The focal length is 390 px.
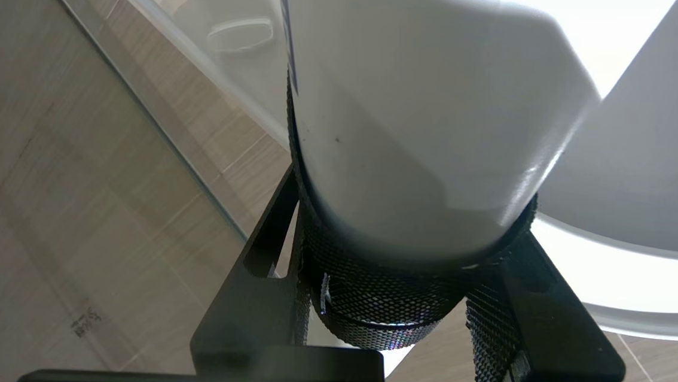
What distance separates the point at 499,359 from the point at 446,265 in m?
0.023

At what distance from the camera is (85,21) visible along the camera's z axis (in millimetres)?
592

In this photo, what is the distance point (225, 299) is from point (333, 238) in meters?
0.024

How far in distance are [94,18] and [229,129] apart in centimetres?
26.6

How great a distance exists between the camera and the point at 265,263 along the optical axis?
84 mm

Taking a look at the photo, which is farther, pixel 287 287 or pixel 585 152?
pixel 585 152

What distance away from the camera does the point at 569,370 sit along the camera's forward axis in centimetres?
6.2

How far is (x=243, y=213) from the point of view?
0.626m

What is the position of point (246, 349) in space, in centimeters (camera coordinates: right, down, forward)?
(-1.6, 2.8, 6.7)

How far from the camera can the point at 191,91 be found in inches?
22.92

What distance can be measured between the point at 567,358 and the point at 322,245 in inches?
1.91

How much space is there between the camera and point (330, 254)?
0.080 metres

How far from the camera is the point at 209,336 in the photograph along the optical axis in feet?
0.226

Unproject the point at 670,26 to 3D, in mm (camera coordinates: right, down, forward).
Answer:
(151, -75, 167)

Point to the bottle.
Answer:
(415, 121)

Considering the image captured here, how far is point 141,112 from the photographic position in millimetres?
617

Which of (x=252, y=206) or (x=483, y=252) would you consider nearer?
(x=483, y=252)

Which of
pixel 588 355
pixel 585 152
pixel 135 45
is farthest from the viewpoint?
pixel 135 45
